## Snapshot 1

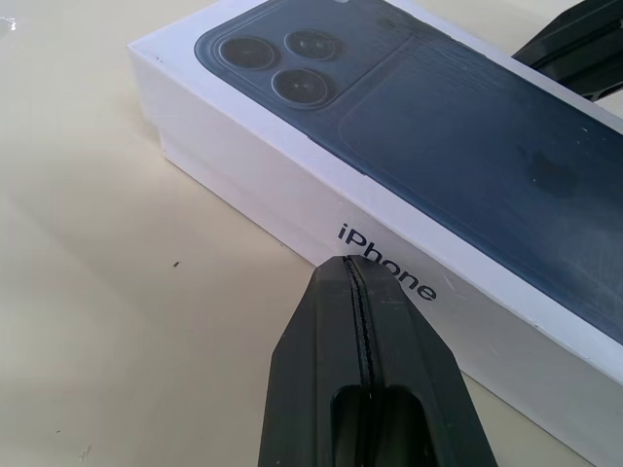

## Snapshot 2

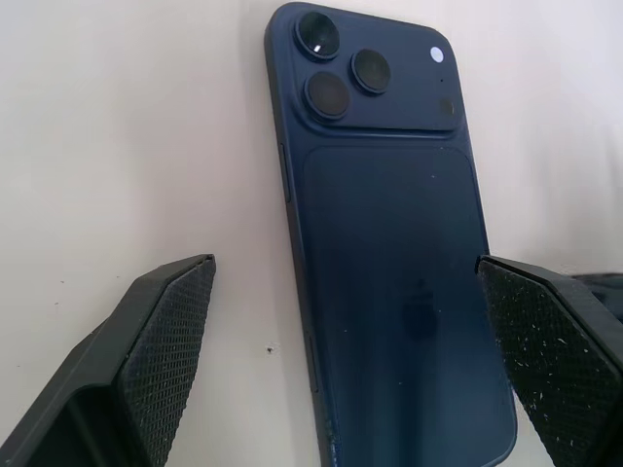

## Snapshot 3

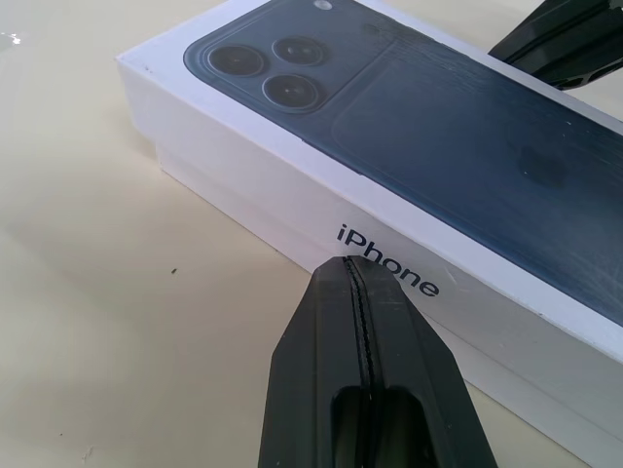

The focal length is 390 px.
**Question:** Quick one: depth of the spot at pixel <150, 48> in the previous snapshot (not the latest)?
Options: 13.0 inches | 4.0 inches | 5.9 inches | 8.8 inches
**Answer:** 4.0 inches

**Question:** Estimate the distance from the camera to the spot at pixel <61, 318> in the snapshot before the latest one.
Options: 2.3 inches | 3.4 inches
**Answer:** 3.4 inches

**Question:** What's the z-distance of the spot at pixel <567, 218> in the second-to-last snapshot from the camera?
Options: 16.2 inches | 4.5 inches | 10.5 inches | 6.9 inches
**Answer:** 6.9 inches

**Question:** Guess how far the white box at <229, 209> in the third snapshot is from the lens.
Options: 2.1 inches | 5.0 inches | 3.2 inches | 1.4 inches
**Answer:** 5.0 inches

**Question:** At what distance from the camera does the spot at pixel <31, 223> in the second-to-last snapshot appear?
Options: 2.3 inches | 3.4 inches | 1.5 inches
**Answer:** 3.4 inches

